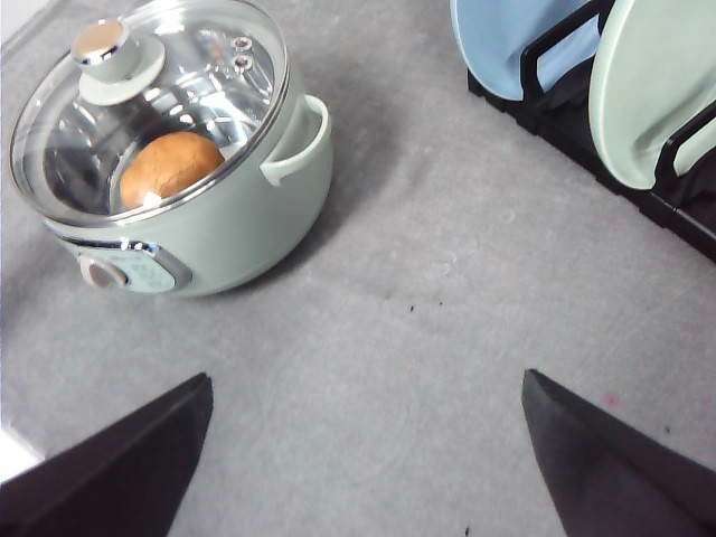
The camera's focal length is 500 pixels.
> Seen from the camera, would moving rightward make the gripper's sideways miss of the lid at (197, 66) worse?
yes
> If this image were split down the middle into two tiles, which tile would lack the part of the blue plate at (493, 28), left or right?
left
